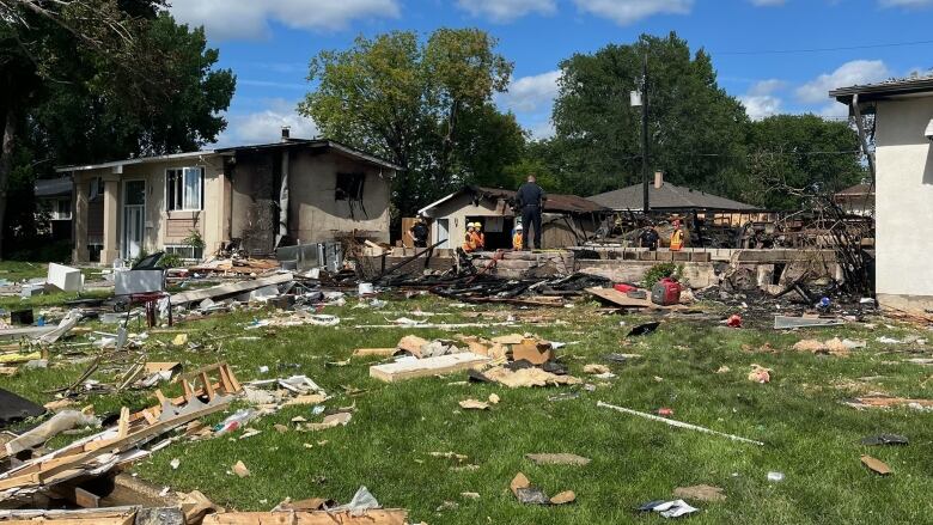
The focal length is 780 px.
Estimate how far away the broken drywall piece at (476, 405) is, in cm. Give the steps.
Endpoints: (458, 404), (489, 405)
Real span ~ 26.0 cm
Span in pixels = sqrt((489 - 458)**2 + (405 - 404)**2) = 31 px
Depth = focal length * real span / span in pixels = 780 * 26.0 / 31 = 654.2 cm
